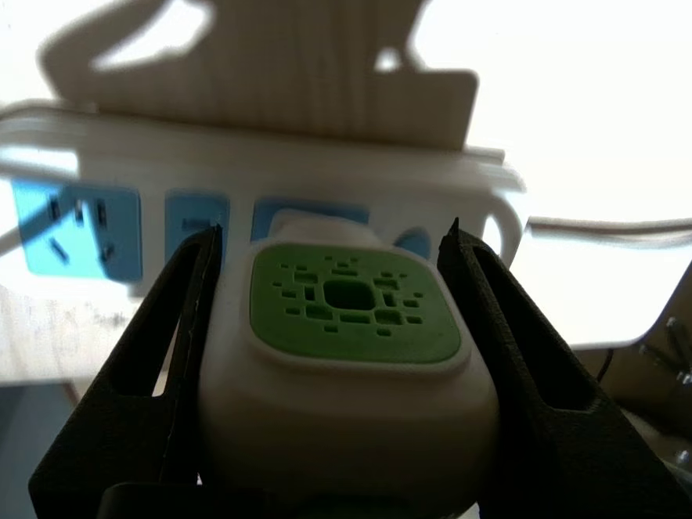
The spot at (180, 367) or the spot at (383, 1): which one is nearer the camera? the spot at (180, 367)
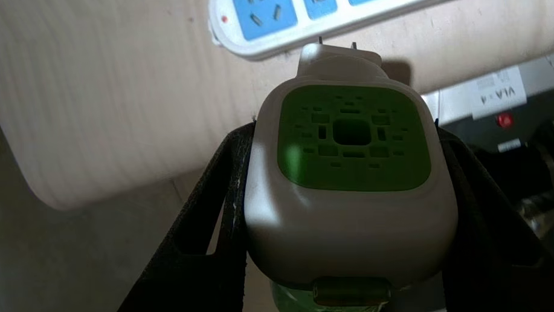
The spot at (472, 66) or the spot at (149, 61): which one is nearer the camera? the spot at (472, 66)
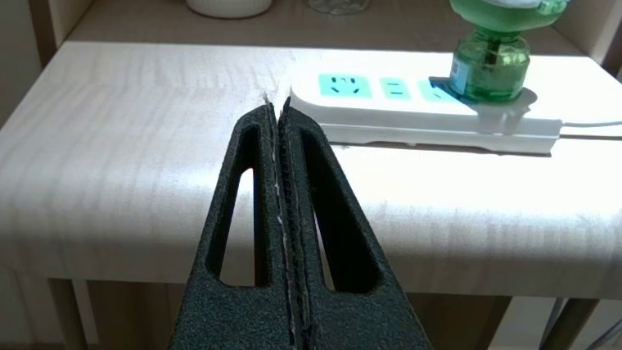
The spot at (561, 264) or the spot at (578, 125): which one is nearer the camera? the spot at (561, 264)
